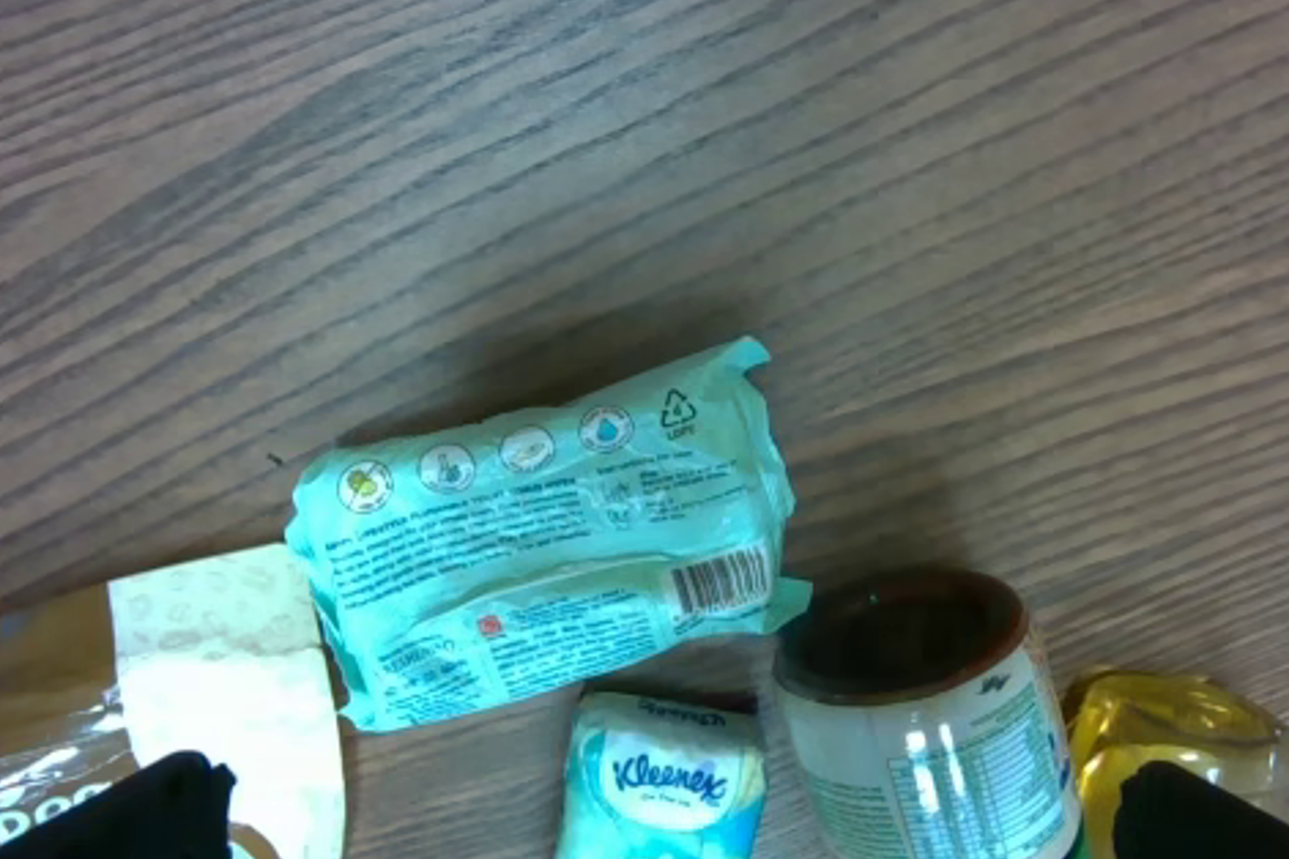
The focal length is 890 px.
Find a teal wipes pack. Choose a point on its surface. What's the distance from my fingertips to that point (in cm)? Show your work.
Where the fingertips would meet: at (693, 806), depth: about 9.5 cm
Teal wipes pack: at (663, 772), depth: about 23.1 cm
Forward = object depth - fingertip depth = 23.1 - 9.5 = 13.6 cm
Right of the fingertips: about -0.8 cm
Down from the fingertips: about 4.1 cm
Straight-line distance = sqrt(forward^2 + right^2 + down^2) = sqrt(13.6^2 + (-0.8)^2 + 4.1^2) = 14.2 cm
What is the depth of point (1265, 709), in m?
0.28
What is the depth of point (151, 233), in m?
0.21
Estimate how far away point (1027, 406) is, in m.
0.24
